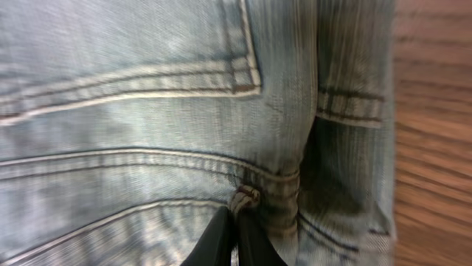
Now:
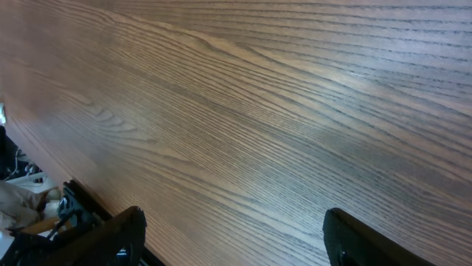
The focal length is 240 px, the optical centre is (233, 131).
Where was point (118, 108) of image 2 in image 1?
out of view
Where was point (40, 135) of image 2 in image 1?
out of view
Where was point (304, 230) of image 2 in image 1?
out of view
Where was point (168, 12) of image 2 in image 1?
out of view
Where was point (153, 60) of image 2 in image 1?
out of view
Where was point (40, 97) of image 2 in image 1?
out of view
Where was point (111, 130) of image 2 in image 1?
out of view
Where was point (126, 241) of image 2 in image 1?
on the gripper
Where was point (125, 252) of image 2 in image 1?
on the gripper
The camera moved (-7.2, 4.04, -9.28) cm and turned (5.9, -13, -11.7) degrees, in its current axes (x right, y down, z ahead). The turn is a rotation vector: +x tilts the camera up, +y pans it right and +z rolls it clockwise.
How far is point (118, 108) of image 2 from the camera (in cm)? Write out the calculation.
In image 1: out of view, so can't triangulate
Depth ≈ 40.0 cm
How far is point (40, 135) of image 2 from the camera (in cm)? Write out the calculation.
In image 1: out of view, so can't triangulate
Depth ≈ 59.1 cm
